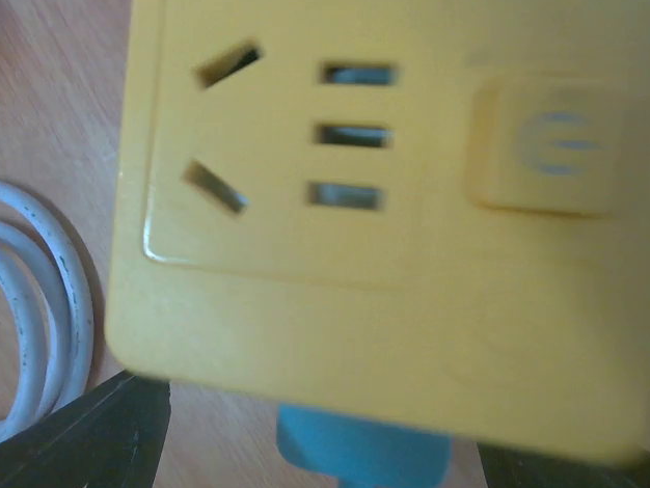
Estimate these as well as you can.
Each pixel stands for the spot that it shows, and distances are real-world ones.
Question: Can you estimate how far pixel [66, 384] is from pixel [606, 259]?
Answer: Around 6.3 in

Question: how far away is pixel [332, 452] from the camera in this shot
Answer: Around 2.8 in

Question: Measure how much further back pixel [66, 384] is relative to pixel [333, 428].
Answer: Around 2.6 in

Question: From where the camera stands, is pixel [606, 259] or pixel [162, 469] closer?
Answer: Pixel [606, 259]

Question: What's the length of the vector from pixel [133, 383] to pixel [162, 469]?
Answer: Around 3.4 in

Question: What distance separates pixel [116, 466] from the camera?
Answer: Around 2.9 in

Question: Let me know the depth of pixel [133, 383].
Answer: Around 3.0 in

Question: How far are pixel [116, 466] and pixel [332, 452] from each other?
Answer: Around 1.5 in

